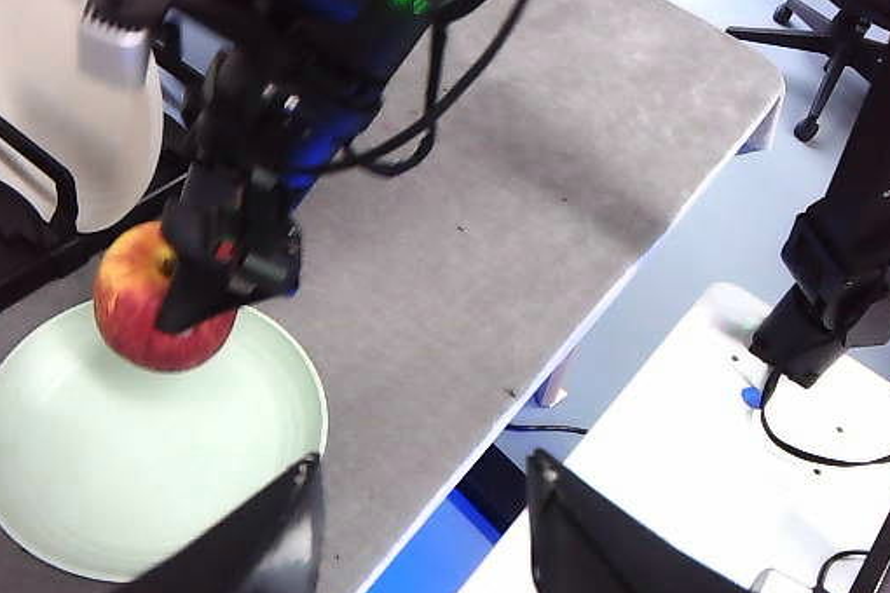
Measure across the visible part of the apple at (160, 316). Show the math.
Real size ~ 7.5 cm
Endpoints: (107, 250), (198, 363)
Size in pixels = sqrt((198 - 107)**2 + (363 - 250)**2) = 145 px
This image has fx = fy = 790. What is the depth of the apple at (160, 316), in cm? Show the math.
Distance = focal length * real size / size in pixels = 790 * 7.5 / 145 = 40.9 cm
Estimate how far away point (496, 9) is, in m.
0.874
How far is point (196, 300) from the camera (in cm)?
37.6
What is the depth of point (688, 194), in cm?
75.3
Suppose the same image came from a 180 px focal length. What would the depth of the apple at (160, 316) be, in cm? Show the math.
Distance = focal length * real size / size in pixels = 180 * 7.5 / 145 = 9.3 cm
